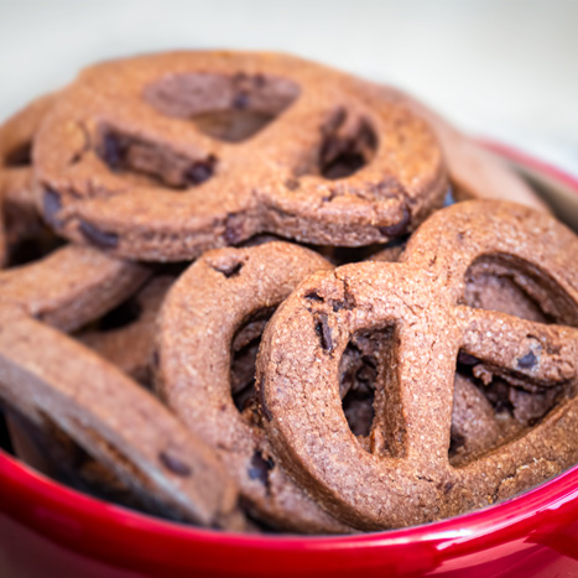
Order the bowl rim and the pretzel-shaped cookie at 232,156 by distance to the camera: which is closest? the bowl rim
What's the biggest dimension of the pretzel-shaped cookie at 232,156? 6.2 cm
what is distance of the stack of cookie at 258,300 to the camera 17.2 cm
